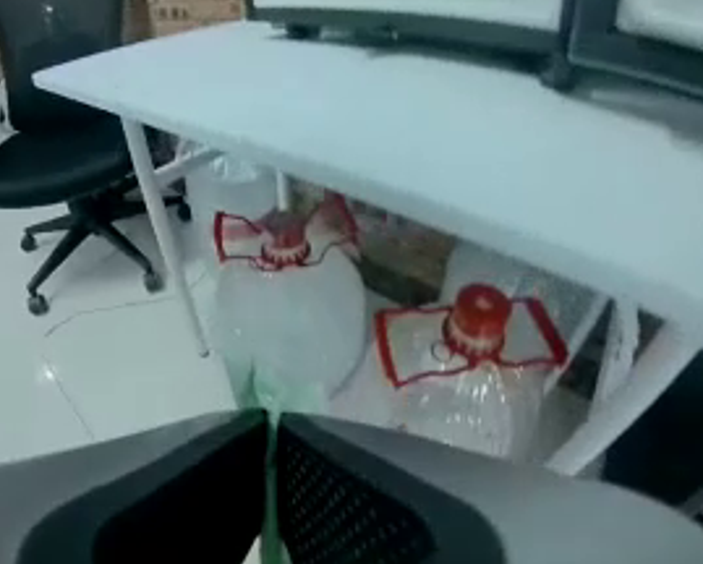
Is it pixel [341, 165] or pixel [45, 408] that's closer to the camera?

pixel [341, 165]

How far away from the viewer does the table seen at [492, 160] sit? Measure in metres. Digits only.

0.190

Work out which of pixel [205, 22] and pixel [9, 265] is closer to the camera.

pixel [205, 22]

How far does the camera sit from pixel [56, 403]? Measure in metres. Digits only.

0.825

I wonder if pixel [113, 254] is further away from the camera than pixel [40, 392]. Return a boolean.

true

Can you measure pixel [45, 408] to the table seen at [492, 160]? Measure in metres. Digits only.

1.106

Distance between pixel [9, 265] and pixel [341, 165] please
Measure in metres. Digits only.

1.580

